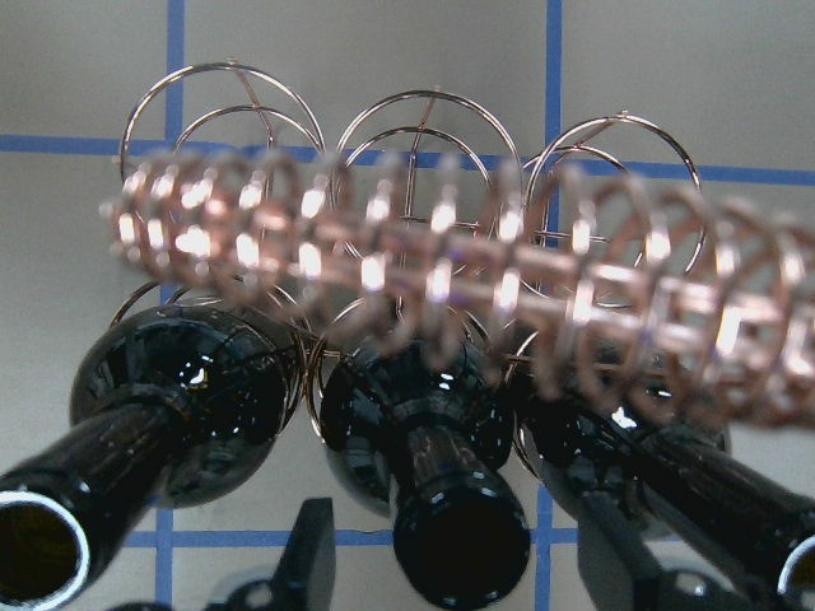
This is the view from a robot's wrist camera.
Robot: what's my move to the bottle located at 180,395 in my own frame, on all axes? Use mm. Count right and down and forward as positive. -82, -30, 23
